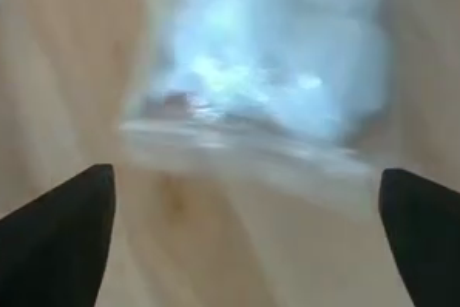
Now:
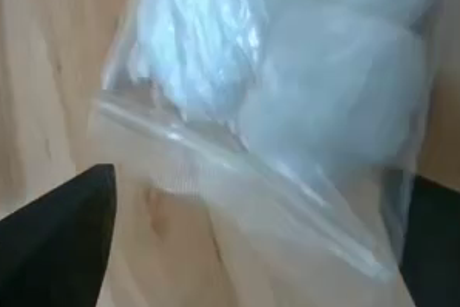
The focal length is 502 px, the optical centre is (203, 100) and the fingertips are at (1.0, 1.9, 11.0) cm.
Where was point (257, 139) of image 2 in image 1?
[293, 119]
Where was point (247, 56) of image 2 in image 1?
[270, 61]
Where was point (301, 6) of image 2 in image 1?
[302, 18]
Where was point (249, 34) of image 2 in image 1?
[271, 45]
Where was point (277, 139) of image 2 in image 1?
[307, 115]
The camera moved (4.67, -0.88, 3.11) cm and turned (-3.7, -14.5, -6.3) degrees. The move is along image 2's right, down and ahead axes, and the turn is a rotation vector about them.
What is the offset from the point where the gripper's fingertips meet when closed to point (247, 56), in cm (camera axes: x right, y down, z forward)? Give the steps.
Match in image 1: (270, 61)
Lens distortion: small
With the camera's turn undone = (270, 61) rotated by (3.7, 14.5, 6.3) degrees = (414, 40)
Parallax in x = 414 - 247 = 167 px
Pixels from centre = 414 - 203 = 211 px
Depth = (focal length · move right - pixels from centre · move ahead) / parallax = (502 · 4.67 - 211 · 3.11) / 167 = (2344.34 - 656.21) / 167 = 1688.13 / 167 = 10.1 cm
Right of the camera = (x - centre x) · depth / focal length = (247 - 203) · 10.1 / 502 = 0.9 cm
Down from the camera = (y - centre y) · depth / focal length = (56 - 100) · 10.1 / 502 = -0.9 cm
Offset = (right, down, depth) - fingertips = (0.9, -0.9, 10.1) - (1.0, 1.9, 11.0) = (-0.1, -2.8, -0.9) cm
Between the fingers? no
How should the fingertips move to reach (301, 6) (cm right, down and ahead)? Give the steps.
Match in image 1: (302, 18)
Lens distortion: small
With the camera's turn undone = (302, 18) rotated by (3.7, 14.5, 6.3) degrees = (458, -5)
Parallax in x = 458 - 301 = 157 px
Pixels from centre = 458 - 203 = 255 px
Depth = (focal length · move right - pixels from centre · move ahead) / parallax = (502 · 4.67 - 255 · 3.11) / 157 = (2344.34 - 793.05) / 157 = 1551.29 / 157 = 9.9 cm
Right of the camera = (x - centre x) · depth / focal length = (301 - 203) · 9.9 / 502 = 1.9 cm
Down from the camera = (y - centre y) · depth / focal length = (6 - 100) · 9.9 / 502 = -1.9 cm
Offset = (right, down, depth) - fingertips = (1.9, -1.9, 9.9) - (1.0, 1.9, 11.0) = (0.9, -3.8, -1.1) cm
Between the fingers? no
